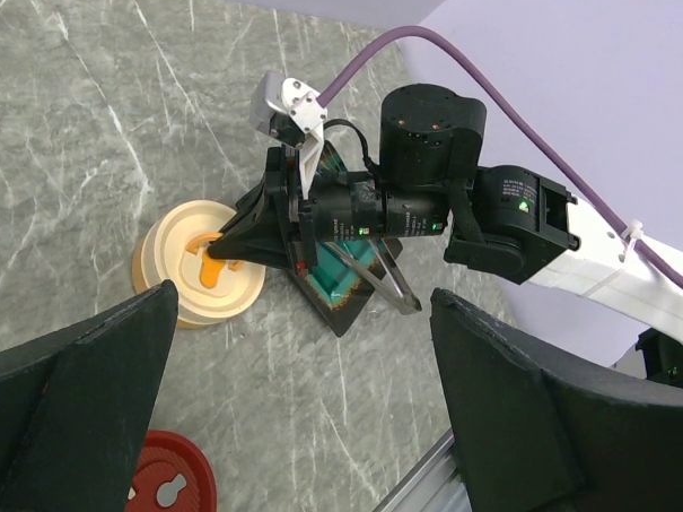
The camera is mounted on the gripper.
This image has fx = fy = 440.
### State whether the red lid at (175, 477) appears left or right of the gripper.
left

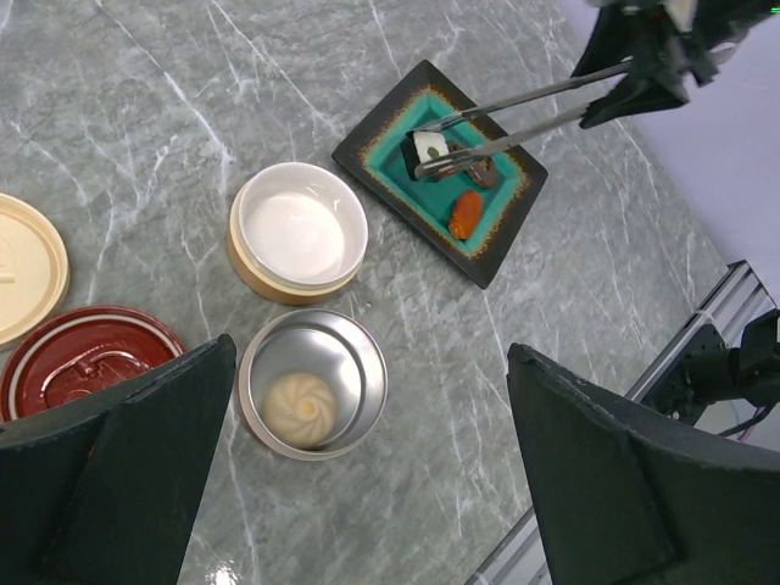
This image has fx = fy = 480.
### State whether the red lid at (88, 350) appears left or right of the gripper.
left

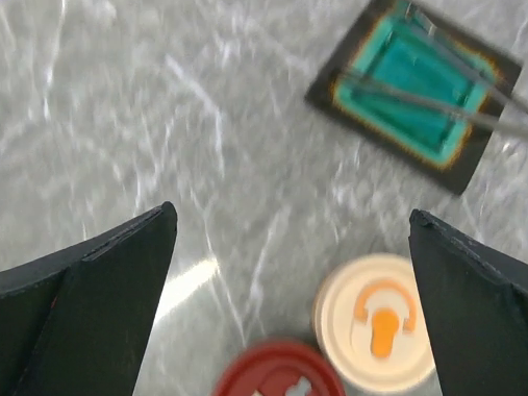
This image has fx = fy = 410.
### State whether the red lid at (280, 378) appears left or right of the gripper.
left

